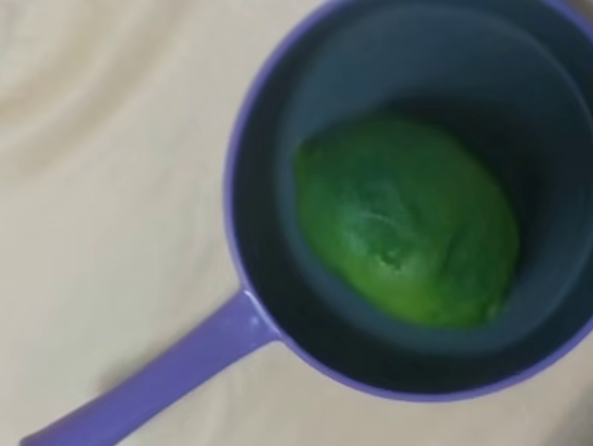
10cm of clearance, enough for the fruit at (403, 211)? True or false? true
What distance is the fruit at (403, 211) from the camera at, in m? 0.28m
